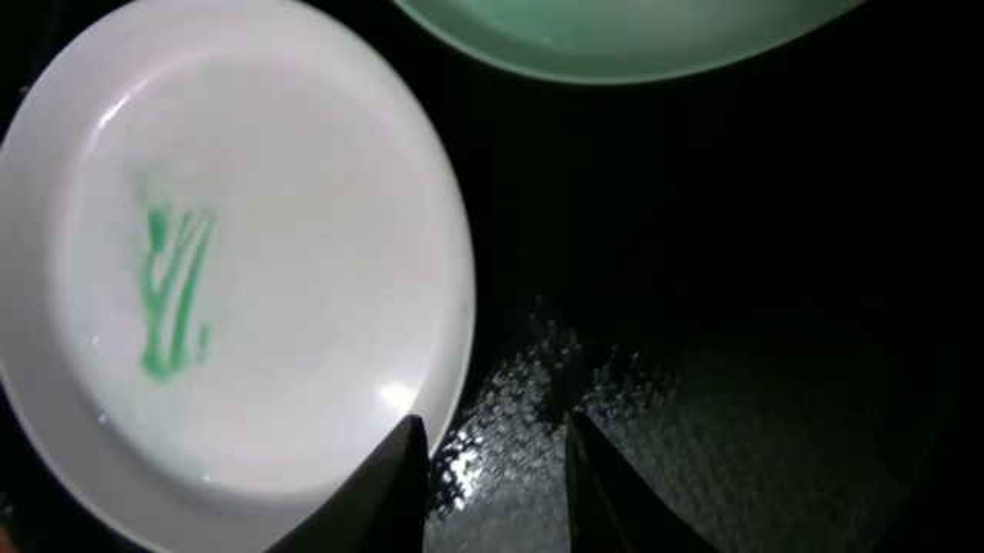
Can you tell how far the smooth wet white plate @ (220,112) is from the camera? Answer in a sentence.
From where the picture was taken, the smooth wet white plate @ (220,112) is about 17.3 cm away.
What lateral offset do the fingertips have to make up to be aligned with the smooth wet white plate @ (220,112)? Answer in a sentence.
The sideways correction needed to align the end effector with the smooth wet white plate @ (220,112) is 9.4 cm left.
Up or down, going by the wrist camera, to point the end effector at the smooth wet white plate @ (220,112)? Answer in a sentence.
In the camera picture, the vertical way to aim at the smooth wet white plate @ (220,112) is up.
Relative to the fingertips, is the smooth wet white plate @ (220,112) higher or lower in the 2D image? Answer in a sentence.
The smooth wet white plate @ (220,112) is higher in the 2D image.
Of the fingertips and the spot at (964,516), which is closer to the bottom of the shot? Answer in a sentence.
The spot at (964,516) is nearer the bottom of the shot than the fingertips.
